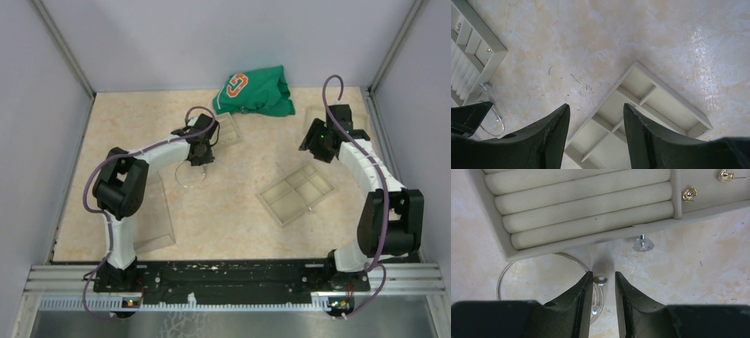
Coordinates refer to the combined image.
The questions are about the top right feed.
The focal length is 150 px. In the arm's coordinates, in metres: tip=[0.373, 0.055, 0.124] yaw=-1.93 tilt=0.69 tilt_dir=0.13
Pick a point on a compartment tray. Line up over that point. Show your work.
Compartment tray: pixel (677, 96)
Spot straight below the gripper: (618, 84)
Gap right in the image: about 0.082 m
Gap up in the image: about -0.012 m
Image right, in the arm's axes = (cos(yaw), sin(yaw)) = (cos(-1.93), sin(-1.93)) = (-0.352, -0.936)
Image up, in the arm's axes = (-sin(yaw), cos(yaw)) = (0.936, -0.352)
Move = gap right * image right + gap up * image up = 0.082 * (-0.352, -0.936) + (-0.012) * (0.936, -0.352) = (-0.040, -0.073) m
Target = tip + move = (0.373, 0.055) + (-0.040, -0.073) = (0.333, -0.018) m
Length of the move = sqrt((-0.040)^2 + (-0.073)^2) = 0.083 m
Already lined up (within 0.02 m)? 0.083 >= 0.02, so no
